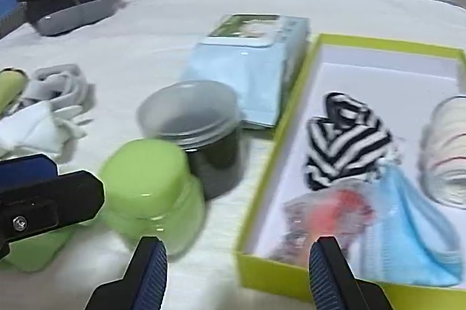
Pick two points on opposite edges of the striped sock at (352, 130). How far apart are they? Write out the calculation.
True size ≈ 5.7 cm
Opposite edges: (306, 148), (382, 120)
Size in the image = √((382 − 306)² + (148 − 120)²) = 81 px
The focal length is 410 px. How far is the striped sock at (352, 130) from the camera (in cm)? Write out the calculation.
Distance from the camera = focal length × true size / size in the image = 410 × 5.7 / 81 = 28.9 cm
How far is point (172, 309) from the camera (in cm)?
21.7
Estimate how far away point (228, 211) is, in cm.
27.4
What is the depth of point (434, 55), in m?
0.374
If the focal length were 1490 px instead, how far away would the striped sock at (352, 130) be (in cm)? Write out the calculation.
Distance from the camera = focal length × true size / size in the image = 1490 × 5.7 / 81 = 104.9 cm
